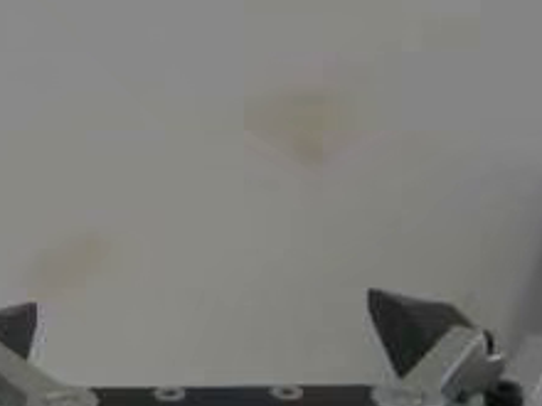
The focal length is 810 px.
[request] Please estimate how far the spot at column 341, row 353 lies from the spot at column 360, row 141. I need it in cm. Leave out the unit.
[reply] 19.3
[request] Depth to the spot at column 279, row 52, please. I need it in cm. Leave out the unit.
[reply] 70.6
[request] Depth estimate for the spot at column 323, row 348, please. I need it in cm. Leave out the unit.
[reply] 75.8
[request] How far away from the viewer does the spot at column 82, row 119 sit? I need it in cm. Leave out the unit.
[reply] 66.1
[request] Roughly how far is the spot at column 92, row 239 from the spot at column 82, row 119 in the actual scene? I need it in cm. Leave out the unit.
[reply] 10.2
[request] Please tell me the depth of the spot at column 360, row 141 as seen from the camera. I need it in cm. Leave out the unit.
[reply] 74.1
